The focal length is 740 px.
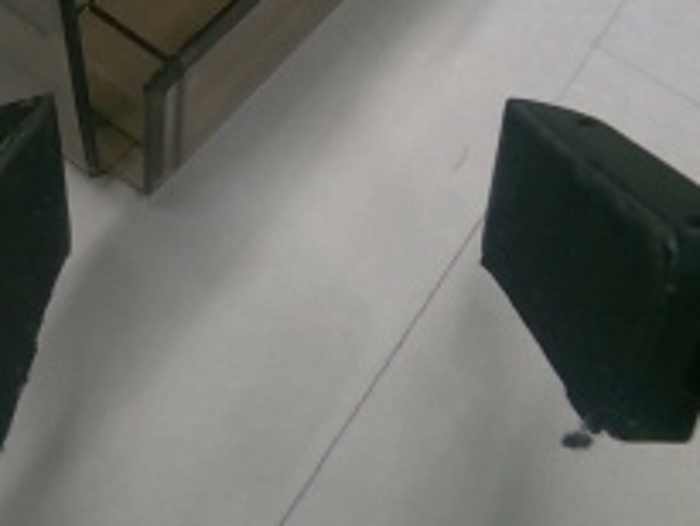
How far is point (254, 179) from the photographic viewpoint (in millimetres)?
129

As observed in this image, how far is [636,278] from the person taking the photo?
7.8 cm

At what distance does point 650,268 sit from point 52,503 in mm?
82

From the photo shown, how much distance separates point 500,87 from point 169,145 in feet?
0.230

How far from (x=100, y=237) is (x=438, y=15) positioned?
8.3 cm

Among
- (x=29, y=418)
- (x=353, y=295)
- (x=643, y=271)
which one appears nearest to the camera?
(x=643, y=271)

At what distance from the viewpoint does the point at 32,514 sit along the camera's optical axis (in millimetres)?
100

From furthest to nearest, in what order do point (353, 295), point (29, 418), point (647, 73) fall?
1. point (647, 73)
2. point (353, 295)
3. point (29, 418)

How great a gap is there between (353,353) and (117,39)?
2.37 inches

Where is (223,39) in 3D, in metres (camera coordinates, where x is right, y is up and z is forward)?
(-0.018, 0.031, 0.101)

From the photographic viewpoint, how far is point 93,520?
101 millimetres

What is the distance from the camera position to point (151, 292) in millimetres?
116

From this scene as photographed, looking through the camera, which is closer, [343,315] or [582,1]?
[343,315]

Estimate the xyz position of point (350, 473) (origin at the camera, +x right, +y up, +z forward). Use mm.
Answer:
(-1, -31, 113)

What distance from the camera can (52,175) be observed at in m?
0.093

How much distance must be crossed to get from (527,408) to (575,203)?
47mm

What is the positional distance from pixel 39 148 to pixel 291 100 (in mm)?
60

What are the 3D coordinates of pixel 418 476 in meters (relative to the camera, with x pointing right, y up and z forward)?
(0.010, -0.032, 0.116)

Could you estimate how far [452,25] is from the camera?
15.3 cm

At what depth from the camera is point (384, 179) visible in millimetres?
135

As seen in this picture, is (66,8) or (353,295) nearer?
(66,8)

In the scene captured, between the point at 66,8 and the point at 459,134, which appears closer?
the point at 66,8

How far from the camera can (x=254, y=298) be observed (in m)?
0.120
